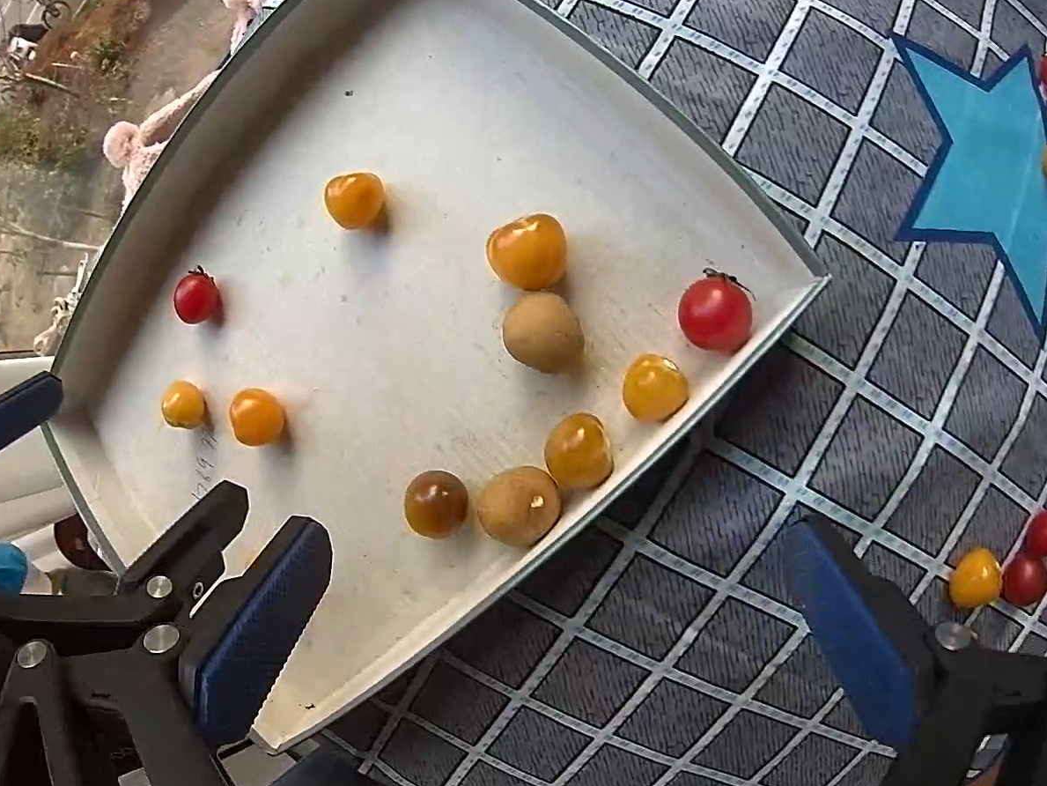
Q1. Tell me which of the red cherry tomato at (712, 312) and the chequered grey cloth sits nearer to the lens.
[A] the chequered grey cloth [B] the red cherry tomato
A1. [B]

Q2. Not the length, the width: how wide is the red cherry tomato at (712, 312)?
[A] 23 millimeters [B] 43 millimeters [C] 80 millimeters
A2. [A]

